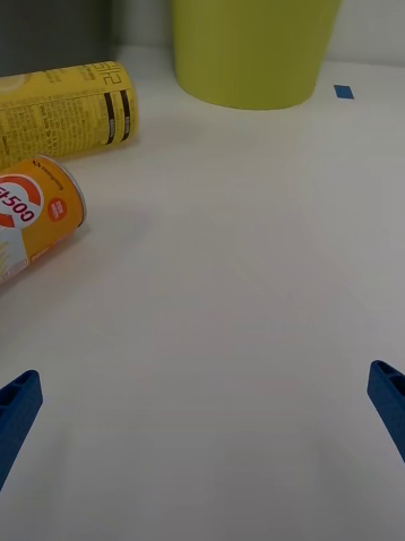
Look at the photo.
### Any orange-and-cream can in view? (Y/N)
Y

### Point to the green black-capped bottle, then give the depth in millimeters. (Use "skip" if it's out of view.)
skip

